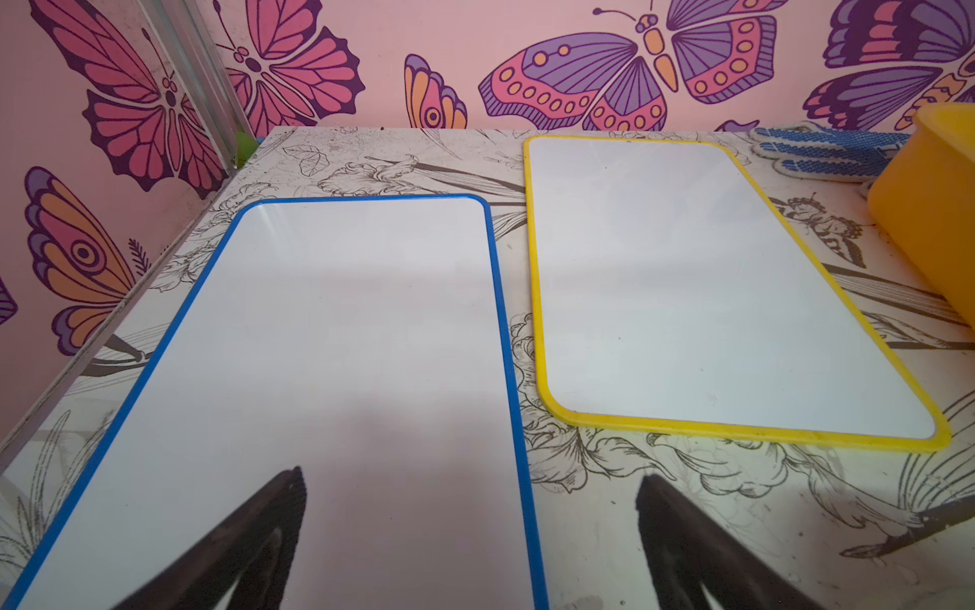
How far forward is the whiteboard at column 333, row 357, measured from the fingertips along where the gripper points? 106 mm.
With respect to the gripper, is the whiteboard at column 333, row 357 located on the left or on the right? Left.
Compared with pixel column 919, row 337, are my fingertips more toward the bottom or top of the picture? Bottom.
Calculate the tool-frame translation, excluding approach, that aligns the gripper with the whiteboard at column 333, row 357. 82 mm to the left, then 34 mm down.
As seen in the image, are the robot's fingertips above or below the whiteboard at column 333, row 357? Below.
